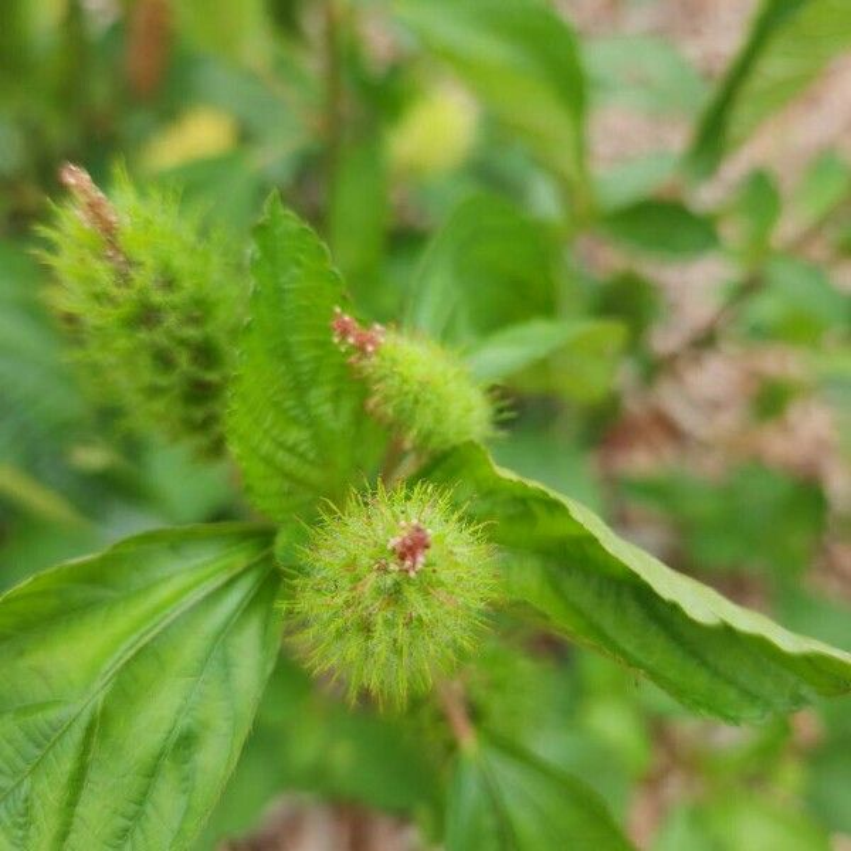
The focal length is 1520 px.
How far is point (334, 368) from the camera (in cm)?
14.3
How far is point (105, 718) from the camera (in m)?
0.14
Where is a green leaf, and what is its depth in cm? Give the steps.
Location: (295, 379)
Edges: (278, 200), (304, 509)
Apparent size = √((304 - 278)² + (509 - 200)²) = 310 px
Physical size ≈ 2.9 cm
Depth = focal length × physical size / apparent size = 1520 × 2.9 / 310 = 14.2 cm
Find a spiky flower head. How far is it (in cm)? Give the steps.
Location: (145, 304)
Edges: (80, 168), (210, 451)
Apparent size = √((210 - 80)² + (451 - 168)²) = 311 px
Physical size ≈ 3.1 cm
Depth = focal length × physical size / apparent size = 1520 × 3.1 / 311 = 15.2 cm
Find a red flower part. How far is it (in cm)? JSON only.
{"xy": [410, 546], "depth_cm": 12.6}
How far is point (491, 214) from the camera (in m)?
0.18
